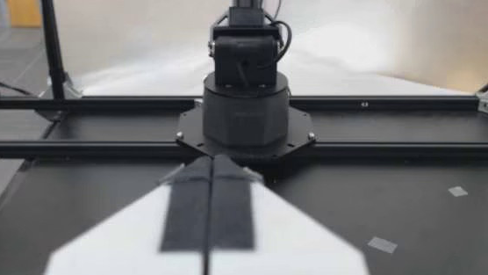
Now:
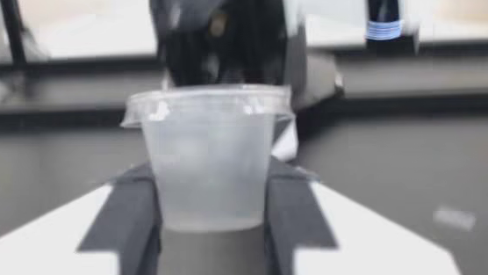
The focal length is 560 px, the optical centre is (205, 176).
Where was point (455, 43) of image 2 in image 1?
[408, 96]
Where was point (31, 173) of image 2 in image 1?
[80, 200]
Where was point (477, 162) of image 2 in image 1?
[407, 202]
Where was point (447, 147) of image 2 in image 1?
[388, 188]
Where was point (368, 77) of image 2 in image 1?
[337, 124]
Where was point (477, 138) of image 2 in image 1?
[412, 181]
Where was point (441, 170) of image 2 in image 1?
[380, 207]
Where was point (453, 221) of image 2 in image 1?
[381, 247]
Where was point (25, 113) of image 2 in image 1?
[70, 149]
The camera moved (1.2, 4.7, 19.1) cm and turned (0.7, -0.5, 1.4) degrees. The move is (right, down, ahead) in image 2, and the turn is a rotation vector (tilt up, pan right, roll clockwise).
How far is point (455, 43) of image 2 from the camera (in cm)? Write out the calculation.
Match in image 1: (408, 96)
Lens distortion: small
Without the rotation = (408, 96) rotated by (-0.7, 0.5, -1.4) degrees = (411, 98)
Parallax in y = 98 - 43 = 55 px
Pixels from centre = 98 - 176 = -78 px
Depth = (focal length × move down - pixels from centre × move ahead) / parallax = (560 × 4.7 - (-78) × 19.1) / 55 = (2632 - (-1489.8)) / 55 = 4121.8 / 55 = 74.9 cm
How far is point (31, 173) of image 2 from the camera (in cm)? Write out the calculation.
Match in image 1: (80, 200)
Lens distortion: small
Without the rotation = (80, 200) rotated by (-0.7, 0.5, -1.4) degrees = (86, 210)
Parallax in x = 86 - 31 = 55 px
Pixels from centre = 86 - 205 = -119 px
Depth = (focal length × move right - pixels from centre × move ahead) / parallax = (560 × 1.2 - (-119) × 19.1) / 55 = (672 - (-2272.9)) / 55 = 2944.9 / 55 = 53.5 cm
